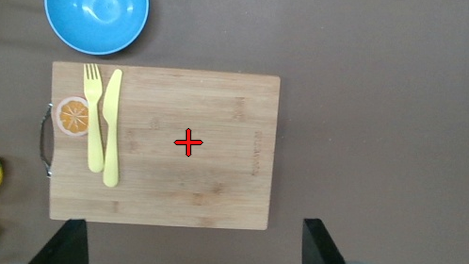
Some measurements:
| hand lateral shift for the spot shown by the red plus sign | 1.4 in to the left |
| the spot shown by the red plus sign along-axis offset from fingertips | 14.7 in |
